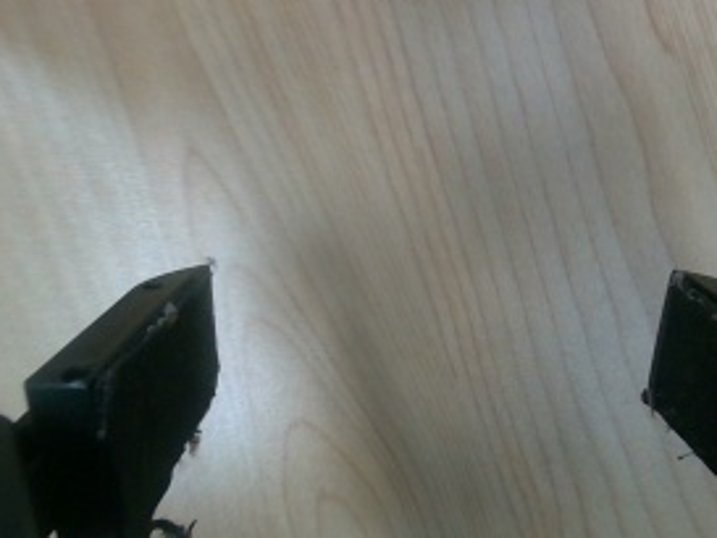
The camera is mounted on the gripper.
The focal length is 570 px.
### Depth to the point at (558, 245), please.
152mm

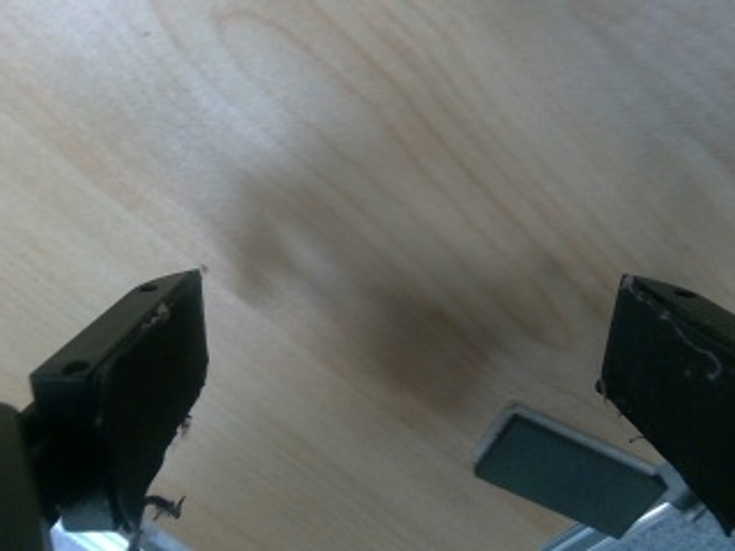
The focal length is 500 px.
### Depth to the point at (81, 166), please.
108mm

